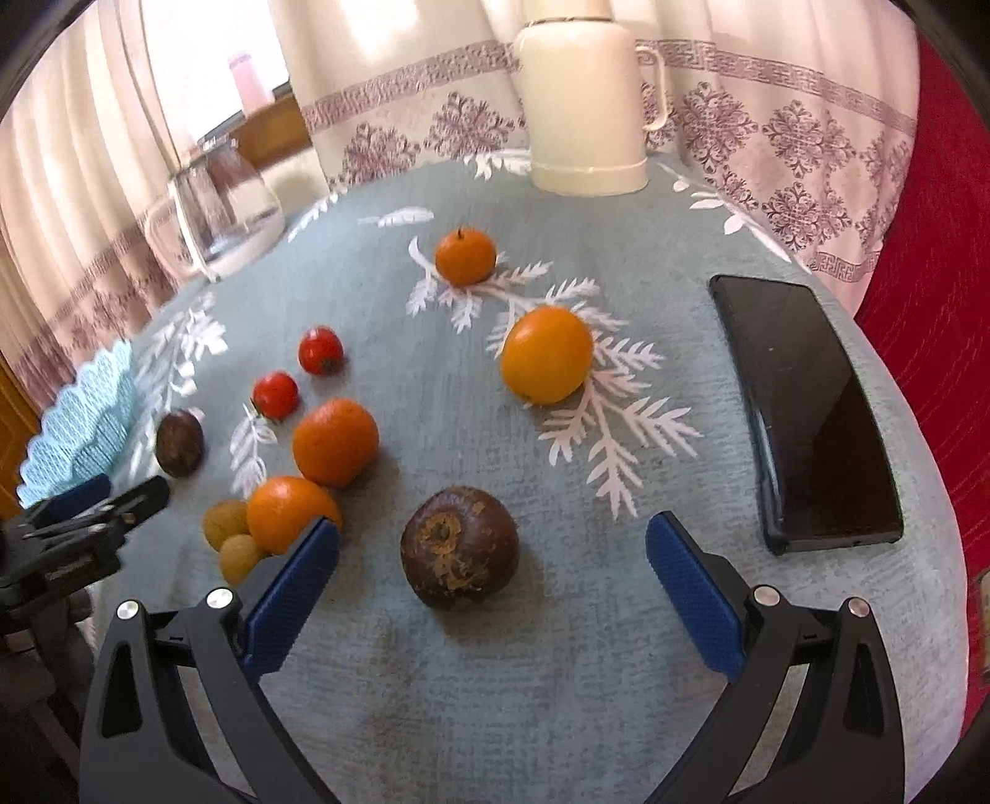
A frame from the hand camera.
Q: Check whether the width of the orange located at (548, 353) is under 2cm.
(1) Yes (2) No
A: 2
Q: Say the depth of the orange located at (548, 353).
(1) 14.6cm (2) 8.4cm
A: 1
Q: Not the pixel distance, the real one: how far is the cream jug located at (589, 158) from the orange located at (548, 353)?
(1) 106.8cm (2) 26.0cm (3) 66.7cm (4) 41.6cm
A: 2
